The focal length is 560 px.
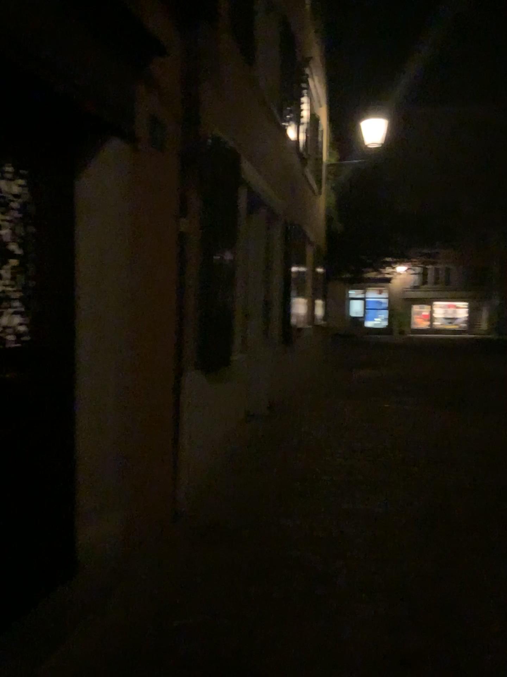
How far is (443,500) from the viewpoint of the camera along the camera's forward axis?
3.76 m

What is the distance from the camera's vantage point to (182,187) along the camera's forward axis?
10.4 feet

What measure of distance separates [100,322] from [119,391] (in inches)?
13.1

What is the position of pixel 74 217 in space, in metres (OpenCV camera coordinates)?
(-0.79, -0.50, 2.49)

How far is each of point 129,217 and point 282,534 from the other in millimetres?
1914

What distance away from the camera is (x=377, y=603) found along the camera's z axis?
2.51m

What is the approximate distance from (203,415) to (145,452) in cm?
96

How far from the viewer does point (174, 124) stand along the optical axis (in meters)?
3.06

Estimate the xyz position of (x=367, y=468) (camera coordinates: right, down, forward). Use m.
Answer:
(0.89, 1.06, 4.38)

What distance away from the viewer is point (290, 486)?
3.95 m

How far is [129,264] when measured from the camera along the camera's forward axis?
264cm

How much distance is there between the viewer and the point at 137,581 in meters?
2.58

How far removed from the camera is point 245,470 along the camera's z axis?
425cm

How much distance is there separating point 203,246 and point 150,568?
6.03ft

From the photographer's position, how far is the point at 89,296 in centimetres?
257

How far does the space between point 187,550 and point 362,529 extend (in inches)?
40.5

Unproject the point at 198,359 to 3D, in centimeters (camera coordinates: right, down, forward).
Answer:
(-34, 18, 350)
